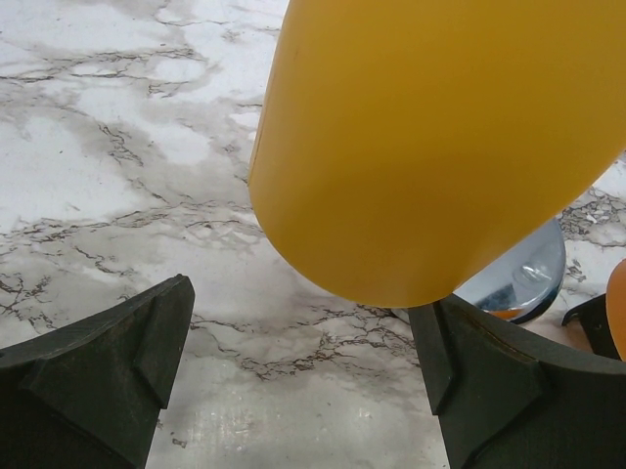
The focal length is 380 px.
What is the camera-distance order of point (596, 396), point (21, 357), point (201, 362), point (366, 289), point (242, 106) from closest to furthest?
point (596, 396)
point (21, 357)
point (366, 289)
point (201, 362)
point (242, 106)

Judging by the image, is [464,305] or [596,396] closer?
[596,396]

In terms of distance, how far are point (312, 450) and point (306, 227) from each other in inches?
4.98

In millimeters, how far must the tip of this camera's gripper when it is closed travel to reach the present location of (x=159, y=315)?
51

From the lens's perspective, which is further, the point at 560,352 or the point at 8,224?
the point at 8,224

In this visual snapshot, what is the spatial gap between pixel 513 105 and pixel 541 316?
0.197m

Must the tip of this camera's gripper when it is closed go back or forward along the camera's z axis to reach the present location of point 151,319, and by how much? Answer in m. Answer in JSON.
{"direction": "back", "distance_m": 0.033}

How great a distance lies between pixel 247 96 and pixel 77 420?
245 millimetres

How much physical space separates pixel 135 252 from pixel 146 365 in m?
0.107

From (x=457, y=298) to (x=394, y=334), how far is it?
9.9 cm

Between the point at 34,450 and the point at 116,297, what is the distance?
0.422ft

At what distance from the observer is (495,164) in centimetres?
6.6

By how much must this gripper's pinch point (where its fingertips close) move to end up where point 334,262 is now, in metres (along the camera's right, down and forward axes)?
(0.011, -0.013, -0.050)

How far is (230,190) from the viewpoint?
0.235 metres

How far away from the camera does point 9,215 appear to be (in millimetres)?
200

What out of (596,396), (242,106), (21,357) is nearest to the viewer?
(596,396)

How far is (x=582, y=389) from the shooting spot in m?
0.055

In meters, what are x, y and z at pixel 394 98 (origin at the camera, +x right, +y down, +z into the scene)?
(0.013, -0.023, 0.063)

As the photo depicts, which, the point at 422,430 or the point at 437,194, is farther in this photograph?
the point at 422,430

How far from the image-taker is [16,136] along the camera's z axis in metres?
0.225

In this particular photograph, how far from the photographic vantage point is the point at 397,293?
4.12 inches

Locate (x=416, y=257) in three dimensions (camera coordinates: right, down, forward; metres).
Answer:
(0.023, 0.004, 0.089)

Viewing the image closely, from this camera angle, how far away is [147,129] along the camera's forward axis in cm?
24.6

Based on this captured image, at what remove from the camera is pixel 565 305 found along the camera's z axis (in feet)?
0.790

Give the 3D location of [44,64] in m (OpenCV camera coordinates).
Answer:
(-0.184, -0.118, 0.257)

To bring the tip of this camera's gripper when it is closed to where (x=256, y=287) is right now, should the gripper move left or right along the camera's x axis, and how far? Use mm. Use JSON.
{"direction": "left", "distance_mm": 25}

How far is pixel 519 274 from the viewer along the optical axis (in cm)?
22.3
